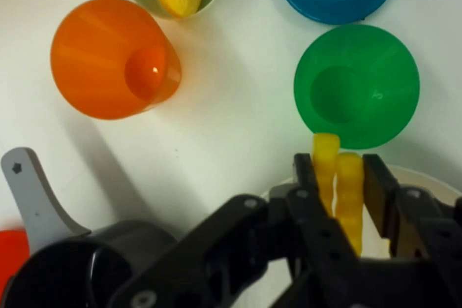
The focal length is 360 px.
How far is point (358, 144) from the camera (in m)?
0.24
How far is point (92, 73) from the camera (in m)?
0.26
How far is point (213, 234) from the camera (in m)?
0.10
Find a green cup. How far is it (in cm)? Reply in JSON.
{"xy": [357, 78], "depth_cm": 27.5}
